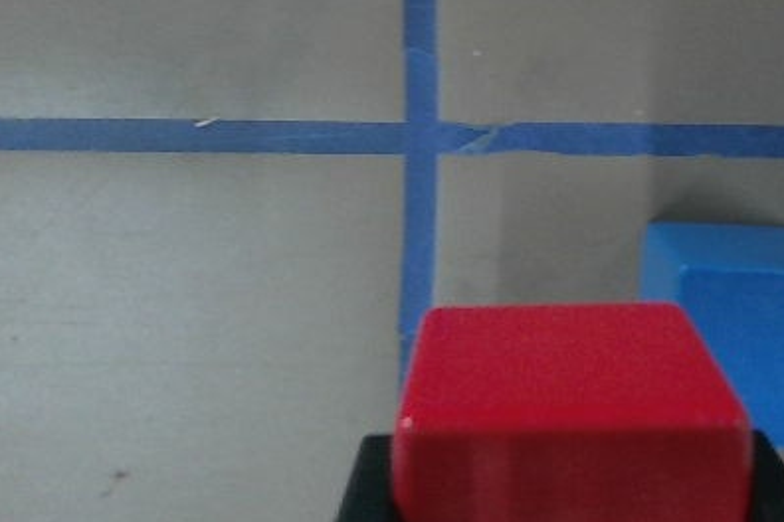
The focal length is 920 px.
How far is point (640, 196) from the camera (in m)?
0.281
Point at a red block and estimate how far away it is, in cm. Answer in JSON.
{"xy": [575, 445], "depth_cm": 12.7}
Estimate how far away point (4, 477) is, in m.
0.292
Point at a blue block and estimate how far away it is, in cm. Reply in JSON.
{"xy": [773, 299], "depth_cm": 23.4}
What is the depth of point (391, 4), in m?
0.272
